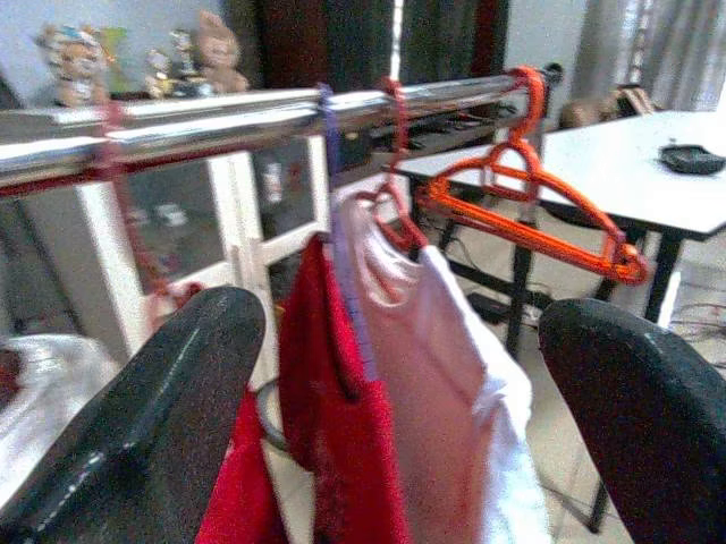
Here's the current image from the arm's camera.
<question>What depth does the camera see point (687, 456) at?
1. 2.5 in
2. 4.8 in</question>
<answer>1</answer>
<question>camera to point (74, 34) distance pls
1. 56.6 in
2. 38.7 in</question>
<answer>2</answer>
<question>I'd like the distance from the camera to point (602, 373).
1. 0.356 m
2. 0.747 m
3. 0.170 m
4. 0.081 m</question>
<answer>4</answer>
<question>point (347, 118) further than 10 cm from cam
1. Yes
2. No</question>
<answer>1</answer>
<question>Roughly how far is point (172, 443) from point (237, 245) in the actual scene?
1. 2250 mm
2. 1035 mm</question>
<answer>2</answer>
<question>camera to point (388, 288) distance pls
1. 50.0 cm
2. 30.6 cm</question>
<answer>2</answer>
